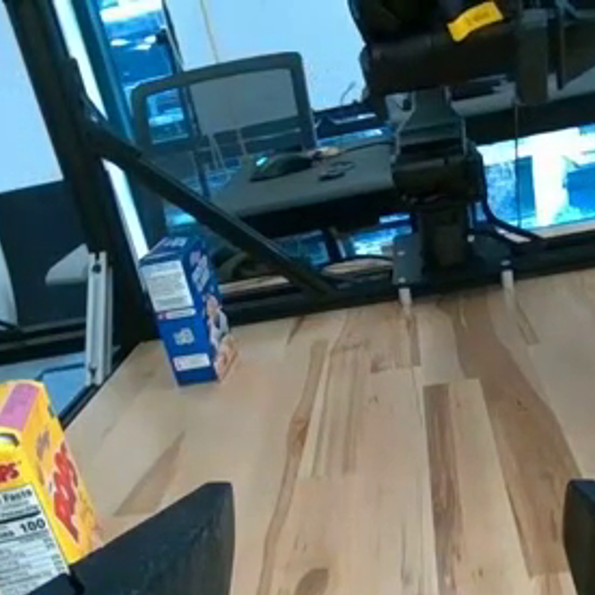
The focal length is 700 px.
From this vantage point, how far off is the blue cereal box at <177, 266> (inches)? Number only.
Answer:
23.5
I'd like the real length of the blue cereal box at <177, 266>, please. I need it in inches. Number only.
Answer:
5.2
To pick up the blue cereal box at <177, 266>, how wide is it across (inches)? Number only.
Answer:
2.5
